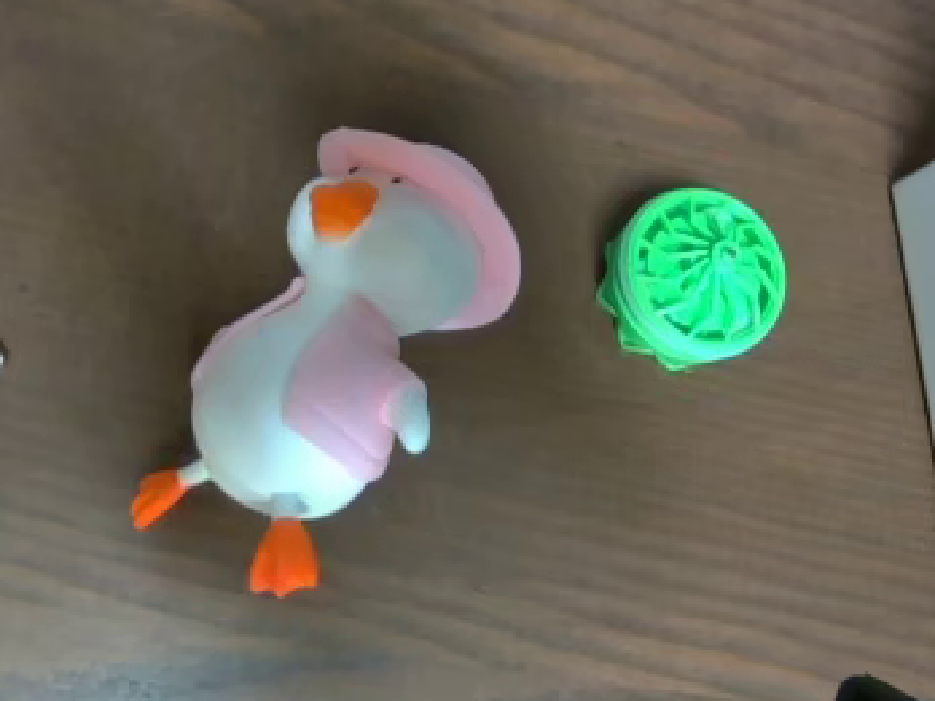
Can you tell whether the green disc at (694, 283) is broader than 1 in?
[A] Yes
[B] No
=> A
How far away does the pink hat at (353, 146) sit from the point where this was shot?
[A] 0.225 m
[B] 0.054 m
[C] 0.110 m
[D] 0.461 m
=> A
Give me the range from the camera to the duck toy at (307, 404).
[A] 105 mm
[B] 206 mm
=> B
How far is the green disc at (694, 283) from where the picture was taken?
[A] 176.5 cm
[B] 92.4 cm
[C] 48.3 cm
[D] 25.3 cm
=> D
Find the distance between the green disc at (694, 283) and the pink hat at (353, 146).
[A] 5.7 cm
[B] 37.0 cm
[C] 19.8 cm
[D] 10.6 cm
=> D
